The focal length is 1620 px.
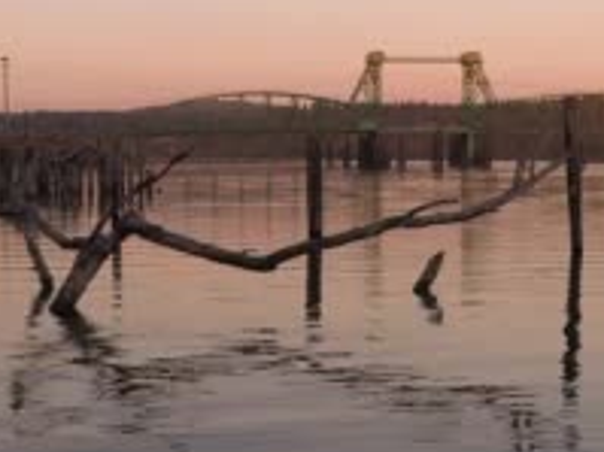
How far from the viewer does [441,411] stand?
62.7ft

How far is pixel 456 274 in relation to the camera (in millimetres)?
40803

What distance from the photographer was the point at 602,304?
3234 centimetres

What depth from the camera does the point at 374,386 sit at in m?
21.3

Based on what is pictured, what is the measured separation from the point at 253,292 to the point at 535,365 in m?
13.3

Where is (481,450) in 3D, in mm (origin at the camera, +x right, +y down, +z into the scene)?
(1808, 2271, 16430)

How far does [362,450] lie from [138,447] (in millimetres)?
2325

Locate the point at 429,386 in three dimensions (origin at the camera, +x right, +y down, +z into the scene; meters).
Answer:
(1.66, 2.10, 21.24)

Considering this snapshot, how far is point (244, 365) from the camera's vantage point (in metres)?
23.7

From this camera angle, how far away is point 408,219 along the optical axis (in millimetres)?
31319

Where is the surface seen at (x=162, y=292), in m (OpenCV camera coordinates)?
(-3.13, 1.50, 36.30)

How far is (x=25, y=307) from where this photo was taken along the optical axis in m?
33.1

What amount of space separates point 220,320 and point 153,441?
43.7 feet

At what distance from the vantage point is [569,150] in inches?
1669

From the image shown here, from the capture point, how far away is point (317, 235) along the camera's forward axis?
34.4m

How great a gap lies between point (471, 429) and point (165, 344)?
9750 millimetres
